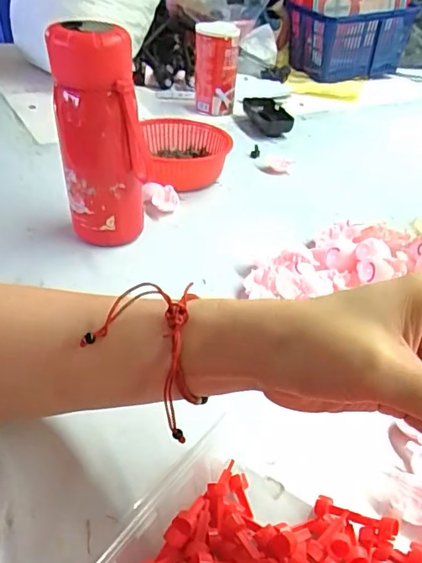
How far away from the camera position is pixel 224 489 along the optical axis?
262 mm

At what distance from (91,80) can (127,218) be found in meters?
0.12

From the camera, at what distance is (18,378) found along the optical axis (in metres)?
0.26

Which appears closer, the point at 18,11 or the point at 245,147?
the point at 245,147

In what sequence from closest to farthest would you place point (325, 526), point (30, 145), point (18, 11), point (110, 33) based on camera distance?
point (325, 526) → point (110, 33) → point (30, 145) → point (18, 11)

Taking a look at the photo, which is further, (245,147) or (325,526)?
(245,147)

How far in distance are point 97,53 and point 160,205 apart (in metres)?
0.19

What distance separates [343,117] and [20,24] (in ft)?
1.83

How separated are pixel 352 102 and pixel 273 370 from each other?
838 millimetres

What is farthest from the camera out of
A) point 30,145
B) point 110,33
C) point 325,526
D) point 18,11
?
point 18,11

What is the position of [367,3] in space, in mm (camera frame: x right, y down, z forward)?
(296, -502, 1029)

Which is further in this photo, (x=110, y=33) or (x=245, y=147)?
(x=245, y=147)

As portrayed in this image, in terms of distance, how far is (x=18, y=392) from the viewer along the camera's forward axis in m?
0.27

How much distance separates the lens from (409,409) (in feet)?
0.58

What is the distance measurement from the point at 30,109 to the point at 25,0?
19.3 centimetres

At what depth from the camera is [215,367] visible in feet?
0.75

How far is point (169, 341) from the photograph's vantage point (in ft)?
0.76

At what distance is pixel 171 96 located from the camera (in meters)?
0.93

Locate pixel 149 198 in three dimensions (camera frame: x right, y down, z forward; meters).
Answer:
(-0.067, -0.084, 0.581)

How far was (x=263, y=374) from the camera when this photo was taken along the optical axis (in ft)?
0.71

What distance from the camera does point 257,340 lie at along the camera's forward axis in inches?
8.32

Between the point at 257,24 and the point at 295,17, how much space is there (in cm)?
7.3

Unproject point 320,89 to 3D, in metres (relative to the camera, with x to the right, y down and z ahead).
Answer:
(0.209, -0.344, 1.002)
